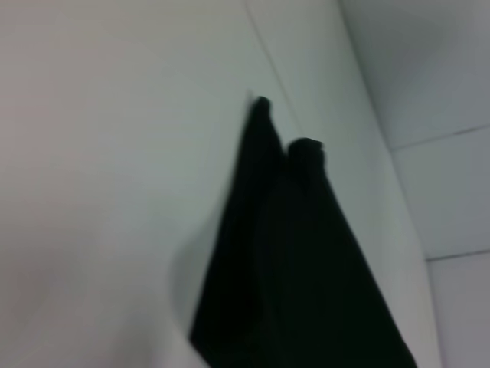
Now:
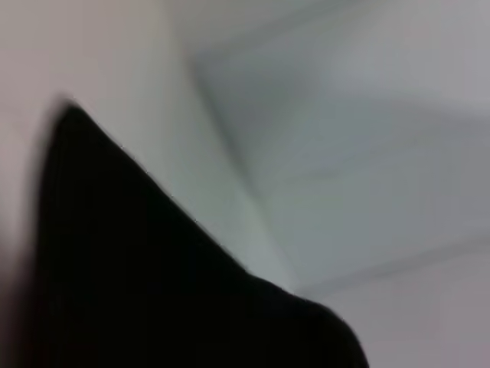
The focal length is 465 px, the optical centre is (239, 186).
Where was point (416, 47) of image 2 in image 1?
out of view
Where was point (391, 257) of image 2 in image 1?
out of view
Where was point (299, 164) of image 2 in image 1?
[433, 110]
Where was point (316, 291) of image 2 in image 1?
[427, 245]
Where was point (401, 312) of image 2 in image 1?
out of view
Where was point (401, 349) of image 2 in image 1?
out of view
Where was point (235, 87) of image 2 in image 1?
[380, 24]
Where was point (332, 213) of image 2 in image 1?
[459, 166]
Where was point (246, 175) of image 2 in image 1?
[375, 116]
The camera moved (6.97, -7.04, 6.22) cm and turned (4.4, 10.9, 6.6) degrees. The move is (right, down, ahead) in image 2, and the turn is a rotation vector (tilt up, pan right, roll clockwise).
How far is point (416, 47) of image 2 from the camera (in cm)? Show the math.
Same point in image 1: out of view, so can't triangulate
Estimated depth ≈ 89.5 cm
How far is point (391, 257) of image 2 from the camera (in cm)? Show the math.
Same point in image 1: out of view, so can't triangulate
Estimated depth ≈ 117.5 cm
